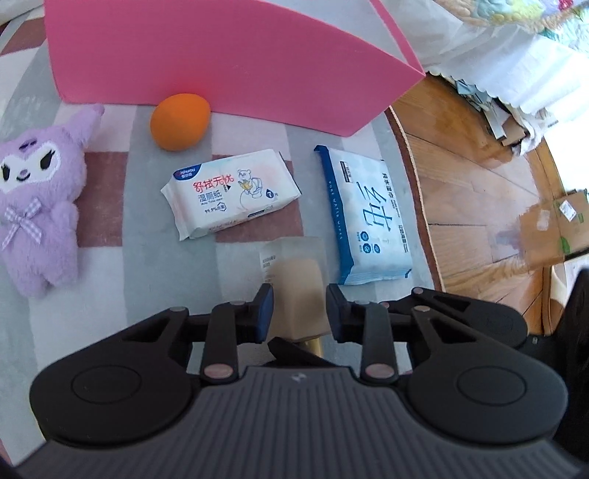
(1) What's the camera depth reading for the pink box at (221, 63)?
Solution: In this image, the depth of the pink box at (221, 63) is roughly 159 millimetres.
(2) What's the distance to pixel (230, 173) from the camera position?
Solution: The depth of pixel (230, 173) is 178 millimetres.
(3) Is pixel (356, 313) at less than 300 millimetres from the camera? (yes/no)
Solution: Yes
(4) Distance from camera to pixel (381, 132) minus distance to pixel (242, 281): what is it?
Solution: The depth gap between pixel (242, 281) and the farther pixel (381, 132) is 134 millimetres.
(5) Report the depth value at pixel (280, 123).
Solution: The distance between the lens and pixel (280, 123) is 241 millimetres.
(6) How far back from the lens is pixel (141, 189)?
Solution: The camera depth at pixel (141, 189) is 166 millimetres.
(7) Estimate the camera's range to pixel (275, 66).
Solution: The camera depth at pixel (275, 66) is 171 millimetres.
